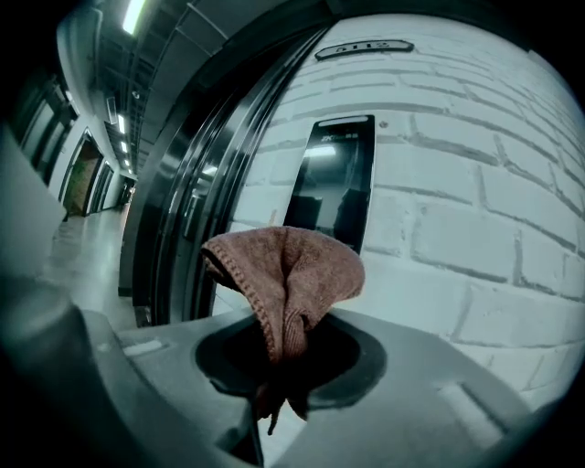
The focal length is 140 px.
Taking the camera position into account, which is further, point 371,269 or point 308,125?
point 308,125

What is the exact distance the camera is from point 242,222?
7.76 inches

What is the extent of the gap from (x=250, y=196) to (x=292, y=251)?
0.153 meters

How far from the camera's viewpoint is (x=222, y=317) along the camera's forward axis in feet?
0.217

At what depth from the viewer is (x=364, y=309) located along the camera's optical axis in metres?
0.105

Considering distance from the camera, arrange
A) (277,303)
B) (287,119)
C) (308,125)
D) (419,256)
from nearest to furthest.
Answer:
1. (277,303)
2. (419,256)
3. (308,125)
4. (287,119)

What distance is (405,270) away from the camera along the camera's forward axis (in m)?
0.096

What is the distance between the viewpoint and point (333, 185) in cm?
11.4

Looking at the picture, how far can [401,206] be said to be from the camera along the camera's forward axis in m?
0.106

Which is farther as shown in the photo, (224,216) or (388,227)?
(224,216)

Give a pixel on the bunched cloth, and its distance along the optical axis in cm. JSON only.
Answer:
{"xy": [288, 270], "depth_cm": 7.8}

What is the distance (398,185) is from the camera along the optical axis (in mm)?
110

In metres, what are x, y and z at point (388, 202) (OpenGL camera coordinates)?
(0.088, 0.029, -0.113)

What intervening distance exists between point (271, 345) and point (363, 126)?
193mm

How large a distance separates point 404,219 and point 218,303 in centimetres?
26.6

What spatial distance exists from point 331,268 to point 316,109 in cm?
24.5

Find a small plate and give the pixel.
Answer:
[365,50]

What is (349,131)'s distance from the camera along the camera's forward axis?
0.381 feet

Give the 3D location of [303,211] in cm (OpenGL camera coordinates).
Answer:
(0.9, 2.0, -12.2)
